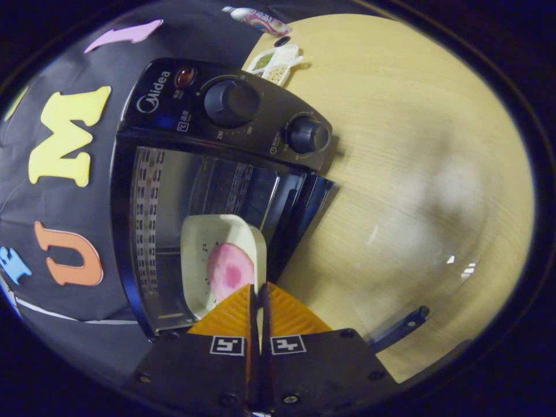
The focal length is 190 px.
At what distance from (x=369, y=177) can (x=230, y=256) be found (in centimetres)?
17.1

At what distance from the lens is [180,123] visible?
8.8cm

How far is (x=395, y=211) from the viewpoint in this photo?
0.16 meters

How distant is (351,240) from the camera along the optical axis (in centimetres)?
19.5

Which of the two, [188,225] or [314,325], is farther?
[188,225]

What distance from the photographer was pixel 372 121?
0.17m

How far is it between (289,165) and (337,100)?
0.447ft

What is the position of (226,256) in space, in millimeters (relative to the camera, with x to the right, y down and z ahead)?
(-50, 54, 171)

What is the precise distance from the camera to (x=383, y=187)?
16.9cm

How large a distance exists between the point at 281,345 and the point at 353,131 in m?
0.23

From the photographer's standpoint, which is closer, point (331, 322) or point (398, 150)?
point (398, 150)

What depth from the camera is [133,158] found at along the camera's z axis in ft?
0.27

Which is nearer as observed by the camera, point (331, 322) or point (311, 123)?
point (311, 123)

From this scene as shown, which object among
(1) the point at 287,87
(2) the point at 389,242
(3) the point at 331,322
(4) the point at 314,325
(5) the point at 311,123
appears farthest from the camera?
(1) the point at 287,87

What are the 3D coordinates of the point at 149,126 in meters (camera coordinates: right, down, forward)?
(-0.072, -0.055, 0.077)

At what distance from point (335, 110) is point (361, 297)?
0.856 ft

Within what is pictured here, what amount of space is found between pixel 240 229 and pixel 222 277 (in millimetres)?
68

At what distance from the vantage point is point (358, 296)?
0.587 ft

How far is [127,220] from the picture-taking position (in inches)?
3.89

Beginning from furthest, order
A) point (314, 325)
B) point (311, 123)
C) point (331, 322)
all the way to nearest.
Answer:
point (331, 322), point (311, 123), point (314, 325)

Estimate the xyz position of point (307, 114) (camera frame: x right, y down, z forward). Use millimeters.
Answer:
(29, -95, 145)

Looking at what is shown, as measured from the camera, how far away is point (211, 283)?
0.19m

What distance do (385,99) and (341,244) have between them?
203mm
